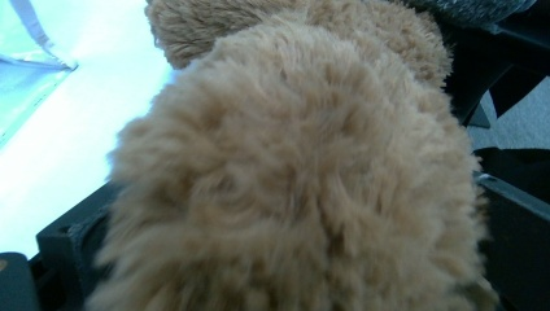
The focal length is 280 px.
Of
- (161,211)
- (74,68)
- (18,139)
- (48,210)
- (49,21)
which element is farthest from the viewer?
(49,21)

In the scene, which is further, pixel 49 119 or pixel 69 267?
pixel 49 119

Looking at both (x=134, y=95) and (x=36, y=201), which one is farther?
(x=134, y=95)

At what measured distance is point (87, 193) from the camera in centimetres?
18.9

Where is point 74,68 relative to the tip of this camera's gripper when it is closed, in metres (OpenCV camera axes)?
(-0.195, -0.088, 0.144)

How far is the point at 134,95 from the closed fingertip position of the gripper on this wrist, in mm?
197

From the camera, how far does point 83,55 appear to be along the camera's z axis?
0.27 m

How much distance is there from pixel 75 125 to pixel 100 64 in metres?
0.08

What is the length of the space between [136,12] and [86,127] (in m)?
0.18

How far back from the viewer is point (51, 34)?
28.6 centimetres

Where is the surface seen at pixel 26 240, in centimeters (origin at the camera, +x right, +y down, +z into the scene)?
(-14.9, 5.1, 16.8)

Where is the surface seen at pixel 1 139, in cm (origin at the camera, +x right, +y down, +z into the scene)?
(-20.2, -1.2, 20.7)

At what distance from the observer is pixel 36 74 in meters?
0.25

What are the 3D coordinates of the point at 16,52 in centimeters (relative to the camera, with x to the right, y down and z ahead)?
(-23.4, -9.3, 25.3)

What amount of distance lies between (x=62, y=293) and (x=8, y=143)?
21.2cm

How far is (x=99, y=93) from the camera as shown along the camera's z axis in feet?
0.80

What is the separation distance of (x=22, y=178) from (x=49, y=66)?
4.73 inches

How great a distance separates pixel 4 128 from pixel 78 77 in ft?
0.23

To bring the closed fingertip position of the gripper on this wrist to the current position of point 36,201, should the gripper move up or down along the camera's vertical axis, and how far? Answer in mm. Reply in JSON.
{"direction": "down", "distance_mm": 23}

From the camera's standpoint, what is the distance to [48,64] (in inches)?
9.97

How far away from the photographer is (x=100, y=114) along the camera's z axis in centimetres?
23.0

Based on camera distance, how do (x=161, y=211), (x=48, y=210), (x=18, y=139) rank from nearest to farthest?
(x=161, y=211) → (x=48, y=210) → (x=18, y=139)

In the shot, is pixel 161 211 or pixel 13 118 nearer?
pixel 161 211

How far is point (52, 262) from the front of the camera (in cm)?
6.0

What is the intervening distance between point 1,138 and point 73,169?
0.212 ft

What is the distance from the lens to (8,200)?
0.18 meters

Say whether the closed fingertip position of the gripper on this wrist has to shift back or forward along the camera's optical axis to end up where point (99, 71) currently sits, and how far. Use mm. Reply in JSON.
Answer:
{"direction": "forward", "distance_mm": 146}
